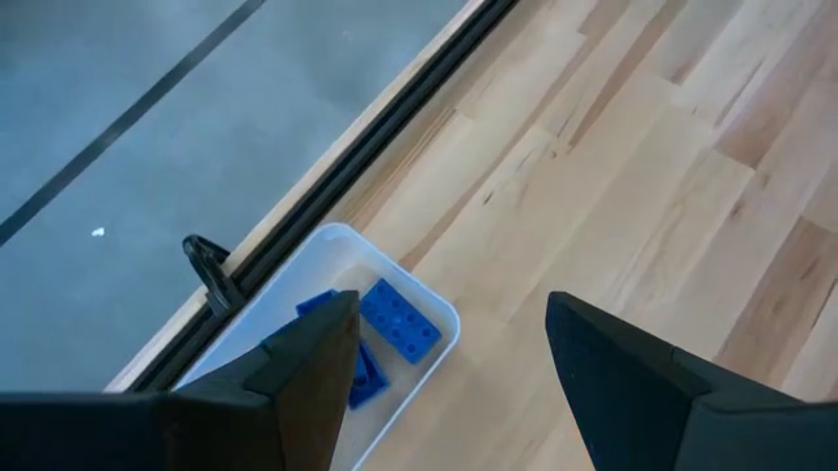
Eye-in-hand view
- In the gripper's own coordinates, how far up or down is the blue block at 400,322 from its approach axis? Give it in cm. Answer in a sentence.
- Measured in the wrist cam image, the blue block at 400,322's vertical distance from the end effector's aim line is 11.7 centimeters down.
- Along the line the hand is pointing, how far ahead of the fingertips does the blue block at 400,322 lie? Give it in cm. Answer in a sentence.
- The remaining forward travel before the fingers are even with the blue block at 400,322 is 19.0 centimeters.
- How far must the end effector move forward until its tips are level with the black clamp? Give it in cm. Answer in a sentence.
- The axial distance from the jaws to the black clamp is 23.1 centimeters.
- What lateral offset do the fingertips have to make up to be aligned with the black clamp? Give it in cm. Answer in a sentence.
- Taken left-right from the claw, the black clamp is located 19.3 centimeters left.
